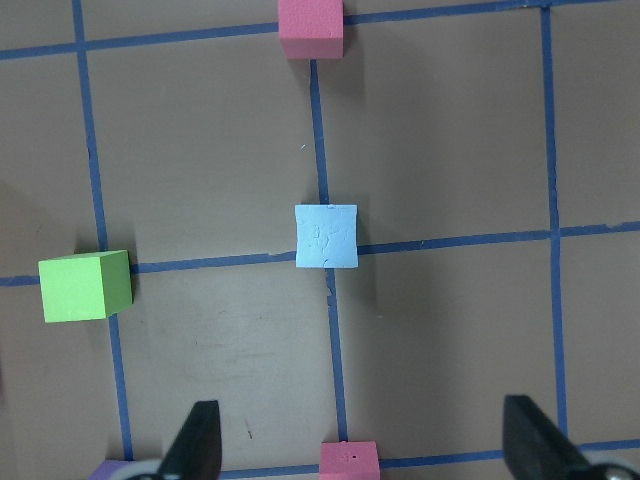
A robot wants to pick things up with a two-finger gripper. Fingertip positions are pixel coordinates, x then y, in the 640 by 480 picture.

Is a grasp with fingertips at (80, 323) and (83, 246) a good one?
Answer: Yes

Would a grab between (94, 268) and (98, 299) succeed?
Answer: No

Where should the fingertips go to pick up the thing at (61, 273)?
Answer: [[84, 243], [94, 324]]

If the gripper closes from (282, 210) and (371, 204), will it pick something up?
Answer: Yes

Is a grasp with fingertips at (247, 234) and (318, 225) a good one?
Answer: No

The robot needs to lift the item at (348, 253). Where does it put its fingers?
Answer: [[288, 234], [365, 234]]

